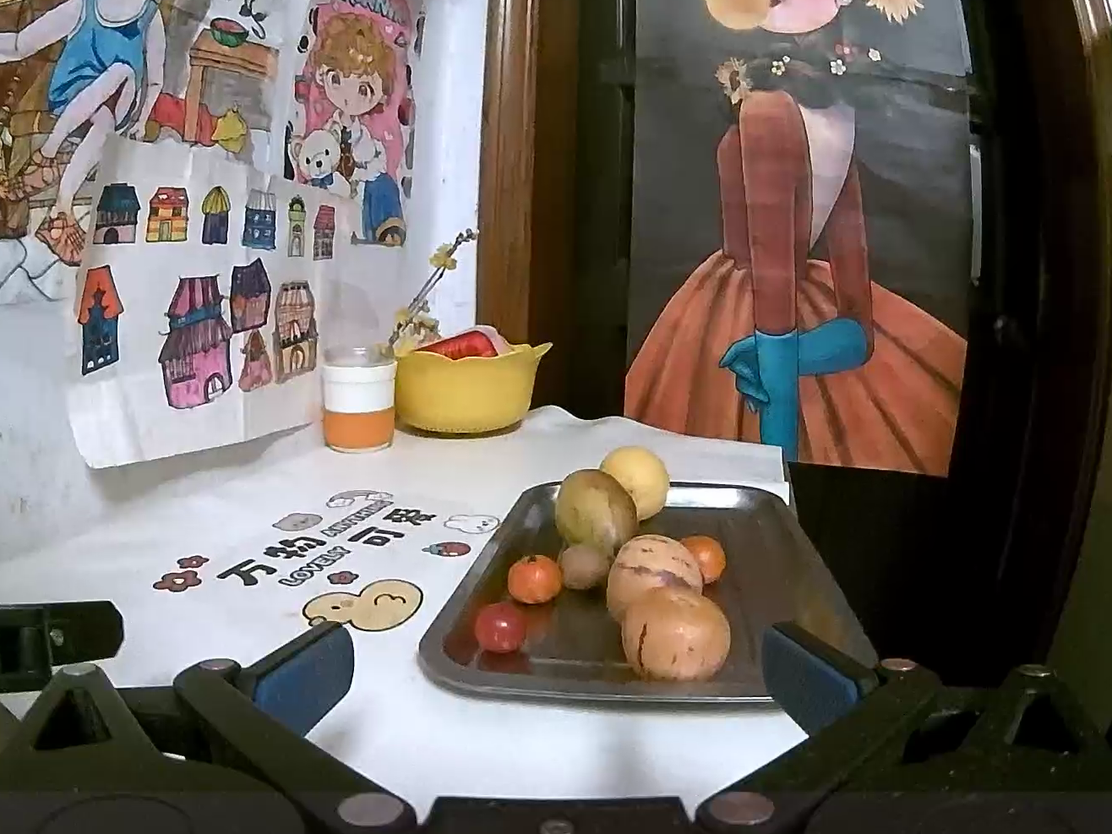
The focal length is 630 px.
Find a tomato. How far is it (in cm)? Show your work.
Position in the image: (500, 626)
Edge pixels: (474, 628), (526, 628)
Apparent size = 526 - 474 = 52 px
Physical size: about 2.4 cm
Depth = focal length * physical size / apparent size = 630 * 2.4 / 52 = 29.1 cm
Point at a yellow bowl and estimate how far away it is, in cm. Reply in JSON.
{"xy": [466, 396], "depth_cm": 69.7}
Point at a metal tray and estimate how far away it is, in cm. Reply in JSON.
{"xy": [771, 544], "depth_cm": 41.8}
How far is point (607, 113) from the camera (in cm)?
95.0
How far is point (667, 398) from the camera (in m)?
1.06
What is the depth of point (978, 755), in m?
0.06
